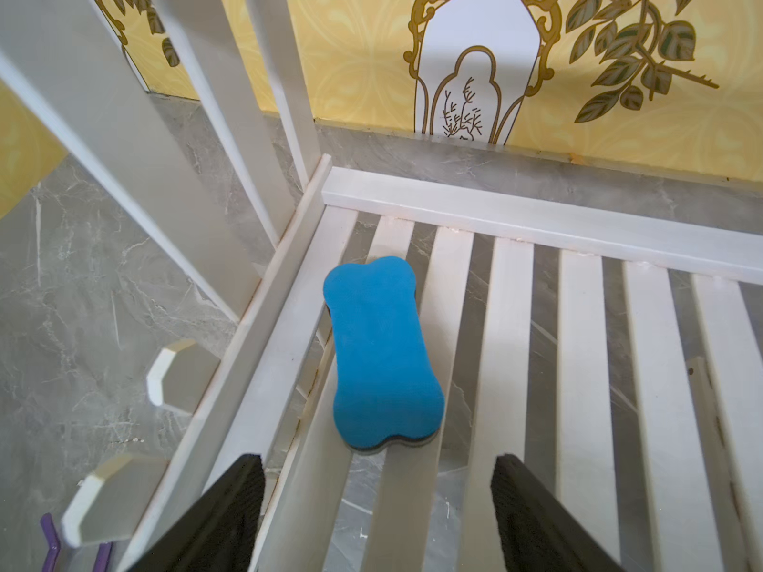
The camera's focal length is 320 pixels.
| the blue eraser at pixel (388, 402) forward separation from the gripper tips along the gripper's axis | 0.9 inches. |
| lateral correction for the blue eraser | 0.2 inches right. |
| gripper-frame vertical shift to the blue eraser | 0.1 inches up. |
